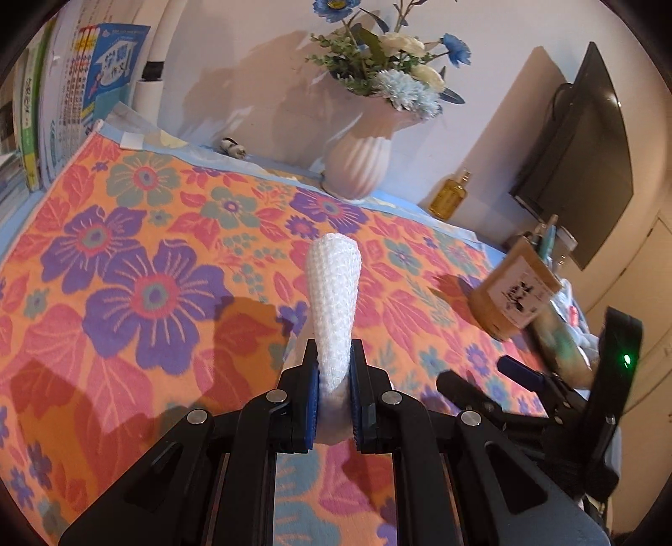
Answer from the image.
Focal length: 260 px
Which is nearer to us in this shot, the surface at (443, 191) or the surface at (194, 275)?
The surface at (194, 275)

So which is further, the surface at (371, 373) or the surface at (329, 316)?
The surface at (329, 316)

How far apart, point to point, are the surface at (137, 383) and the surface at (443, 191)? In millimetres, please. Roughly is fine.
619 mm

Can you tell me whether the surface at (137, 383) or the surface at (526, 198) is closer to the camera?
The surface at (137, 383)

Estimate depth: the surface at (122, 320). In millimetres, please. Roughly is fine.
127 mm

